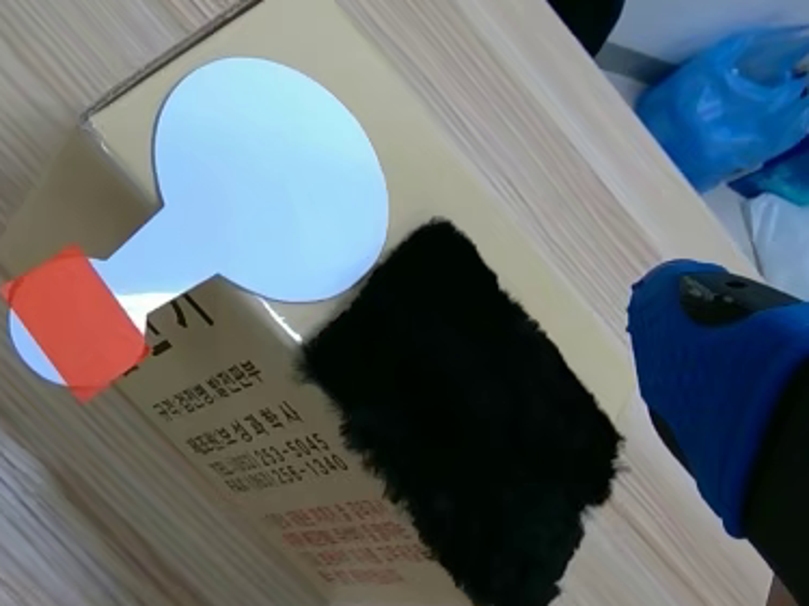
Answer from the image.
To fit around the black fur, the fingers should spread 9 cm.
The z-distance from the camera to the black fur is 22 cm.
